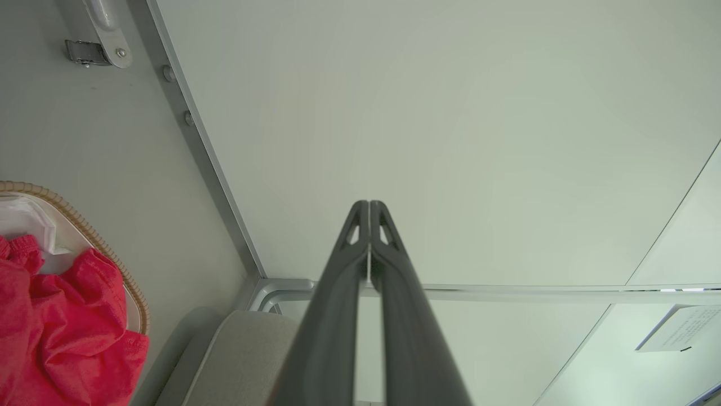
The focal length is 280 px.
- Estimate the real-world distance between the surface at x=564, y=274 and the surface at x=572, y=14. Answer in cm. Tell me briefly.
- 64.0 cm or so.
- Depth estimate for the surface at x=250, y=47, please. Answer in cm. Tell me briefly.
- About 52.4 cm.
- What is the depth value of the surface at x=572, y=14? Answer in cm. Answer in a sentence.
- It's roughly 42.7 cm from the lens.
- Distance, the surface at x=413, y=92 to the surface at x=209, y=353? Answer in cm. Tell me briefly.
- About 72.3 cm apart.
- Tell me if the surface at x=183, y=75 is beyond 100 cm from the camera. Write 1 for yes and 0 for no.
- 0
- In three-dimensional space, how far apart are the surface at x=250, y=47 and the surface at x=183, y=75? Answer in cm. Answer in a sentence.
- The distance is about 17.1 cm.
- What's the depth to the surface at x=209, y=353? Answer in cm. Answer in a sentence.
- I'd say 60.7 cm.
